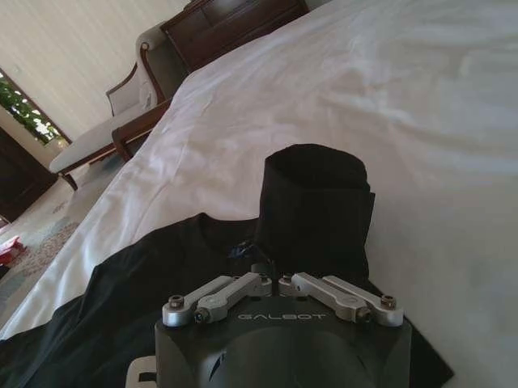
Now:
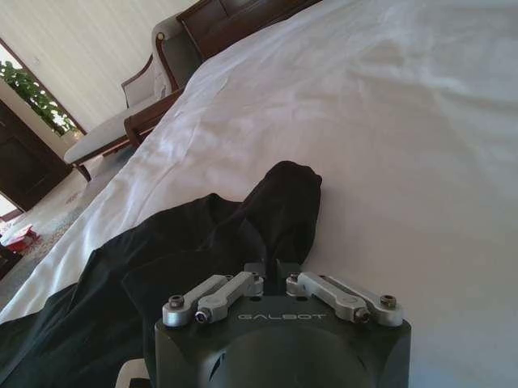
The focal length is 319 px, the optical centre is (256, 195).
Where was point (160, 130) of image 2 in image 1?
[150, 145]
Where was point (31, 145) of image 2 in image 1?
[14, 155]
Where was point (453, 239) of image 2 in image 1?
[393, 253]
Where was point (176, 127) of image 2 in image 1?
[164, 144]
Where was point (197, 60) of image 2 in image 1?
[182, 71]
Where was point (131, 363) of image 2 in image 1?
[138, 361]
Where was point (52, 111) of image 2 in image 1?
[34, 120]
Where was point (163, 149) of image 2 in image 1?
[154, 166]
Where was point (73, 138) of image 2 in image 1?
[57, 147]
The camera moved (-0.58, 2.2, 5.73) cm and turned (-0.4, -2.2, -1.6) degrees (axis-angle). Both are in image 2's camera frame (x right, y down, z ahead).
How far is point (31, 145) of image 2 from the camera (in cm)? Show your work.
In image 1: (14, 155)
Lens distortion: small
Corrected for the turn = (14, 155) rotated by (0.4, 2.2, 1.6) degrees = (34, 147)
Disparity in x = 34 - 31 = 3 px, too small to triangulate
Estimated depth: about 421.4 cm
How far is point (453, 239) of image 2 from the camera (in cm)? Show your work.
In image 1: (393, 253)
Lens distortion: small
Corrected for the turn = (393, 253) rotated by (0.4, 2.2, 1.6) degrees = (406, 256)
Disparity in x = 406 - 453 = -47 px
Pixels from centre = 406 - 256 = 150 px
Depth = (focal length * move right - pixels from centre * move ahead) / disparity = (319 * (-0.58) - 150 * 5.73) / (-47) = (-185.02 - 859.5) / (-47) = -1044.52 / (-47) = 22.2 cm
